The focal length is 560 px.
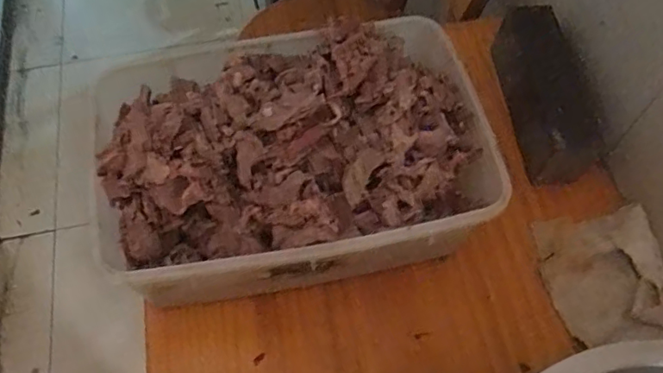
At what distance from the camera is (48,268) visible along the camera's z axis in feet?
4.82

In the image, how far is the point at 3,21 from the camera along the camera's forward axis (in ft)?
6.18

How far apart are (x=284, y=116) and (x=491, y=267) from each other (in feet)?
1.03

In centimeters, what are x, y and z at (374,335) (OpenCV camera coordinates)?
(4.8, 16.7, 63.1)

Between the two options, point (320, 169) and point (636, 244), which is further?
point (636, 244)

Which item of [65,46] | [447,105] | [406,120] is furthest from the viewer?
[65,46]

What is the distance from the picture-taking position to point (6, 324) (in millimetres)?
1358

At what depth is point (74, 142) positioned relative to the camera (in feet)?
5.48

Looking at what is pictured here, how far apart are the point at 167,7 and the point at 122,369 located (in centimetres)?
126.8

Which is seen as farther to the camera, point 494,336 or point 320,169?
point 494,336

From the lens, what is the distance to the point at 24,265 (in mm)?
1456

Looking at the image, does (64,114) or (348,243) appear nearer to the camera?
(348,243)

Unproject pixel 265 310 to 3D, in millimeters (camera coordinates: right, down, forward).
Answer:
(-76, 144, 643)

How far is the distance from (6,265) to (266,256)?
1.23 metres

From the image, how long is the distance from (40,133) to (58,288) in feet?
1.67

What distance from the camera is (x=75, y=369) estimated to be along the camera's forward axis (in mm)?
1328

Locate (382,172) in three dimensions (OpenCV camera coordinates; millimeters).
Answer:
(51, -14, 571)

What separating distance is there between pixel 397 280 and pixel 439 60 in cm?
27.6

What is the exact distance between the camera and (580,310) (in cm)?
64.9

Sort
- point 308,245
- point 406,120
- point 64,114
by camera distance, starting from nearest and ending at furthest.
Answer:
1. point 308,245
2. point 406,120
3. point 64,114

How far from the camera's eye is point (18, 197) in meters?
1.53

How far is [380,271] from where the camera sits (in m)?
0.66

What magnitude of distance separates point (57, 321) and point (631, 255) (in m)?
1.30
